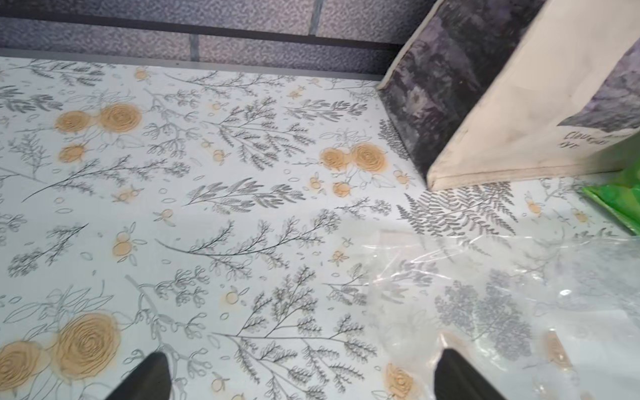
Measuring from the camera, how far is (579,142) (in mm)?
379

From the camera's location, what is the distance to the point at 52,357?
0.211 metres

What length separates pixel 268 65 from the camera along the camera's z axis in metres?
0.452

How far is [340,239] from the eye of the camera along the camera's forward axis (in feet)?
1.019

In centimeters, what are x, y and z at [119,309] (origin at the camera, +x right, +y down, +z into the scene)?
(-14.2, 7.2, 23.4)

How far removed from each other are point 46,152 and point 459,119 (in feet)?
1.266

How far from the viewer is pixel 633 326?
1.112 ft

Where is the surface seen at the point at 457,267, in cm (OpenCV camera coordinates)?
(12.5, 5.7, 32.5)

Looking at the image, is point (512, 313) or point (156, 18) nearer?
point (512, 313)

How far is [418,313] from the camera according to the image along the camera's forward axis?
29.1 cm

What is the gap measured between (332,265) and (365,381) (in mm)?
83

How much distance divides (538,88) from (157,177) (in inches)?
13.53

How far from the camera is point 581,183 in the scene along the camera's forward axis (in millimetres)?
438

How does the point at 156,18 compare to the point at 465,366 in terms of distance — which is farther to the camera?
the point at 156,18

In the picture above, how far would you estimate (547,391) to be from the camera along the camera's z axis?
28.4 centimetres

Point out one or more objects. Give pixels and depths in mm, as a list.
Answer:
- counter (176, 216): 283 mm
- slack zip-top bag (591, 318): 332 mm

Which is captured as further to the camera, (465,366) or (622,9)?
(622,9)

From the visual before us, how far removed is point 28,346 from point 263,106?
0.280m
